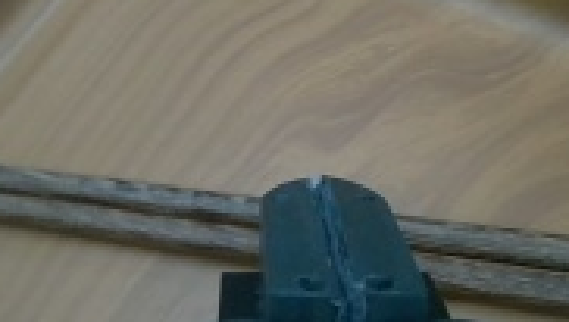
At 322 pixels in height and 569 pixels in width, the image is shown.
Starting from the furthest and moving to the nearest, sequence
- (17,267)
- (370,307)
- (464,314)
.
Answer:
(17,267)
(464,314)
(370,307)

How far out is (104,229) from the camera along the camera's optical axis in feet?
0.388

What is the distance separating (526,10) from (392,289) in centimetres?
8.5

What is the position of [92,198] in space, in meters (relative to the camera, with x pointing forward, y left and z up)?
(0.121, 0.035, -0.007)

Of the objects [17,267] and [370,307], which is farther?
[17,267]

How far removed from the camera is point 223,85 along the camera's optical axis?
13.4cm

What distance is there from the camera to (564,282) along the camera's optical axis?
0.366ft

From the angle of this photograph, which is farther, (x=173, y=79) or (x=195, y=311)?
(x=173, y=79)

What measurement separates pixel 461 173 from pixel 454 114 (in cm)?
1.3

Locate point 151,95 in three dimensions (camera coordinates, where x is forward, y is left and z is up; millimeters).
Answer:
(133, 26, 13)

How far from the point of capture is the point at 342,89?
5.21 inches

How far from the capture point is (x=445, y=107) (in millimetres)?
130

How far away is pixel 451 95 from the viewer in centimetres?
13.1

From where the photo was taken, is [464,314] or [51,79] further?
[51,79]

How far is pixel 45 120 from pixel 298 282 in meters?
0.076

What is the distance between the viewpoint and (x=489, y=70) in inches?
5.26

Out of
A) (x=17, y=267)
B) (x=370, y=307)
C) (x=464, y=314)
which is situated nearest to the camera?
(x=370, y=307)

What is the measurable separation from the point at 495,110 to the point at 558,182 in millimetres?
18

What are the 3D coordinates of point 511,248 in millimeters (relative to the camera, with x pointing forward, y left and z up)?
(110, -36, -14)

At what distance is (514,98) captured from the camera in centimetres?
13.0

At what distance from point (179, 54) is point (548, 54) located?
0.237ft

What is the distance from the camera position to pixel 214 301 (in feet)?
0.367
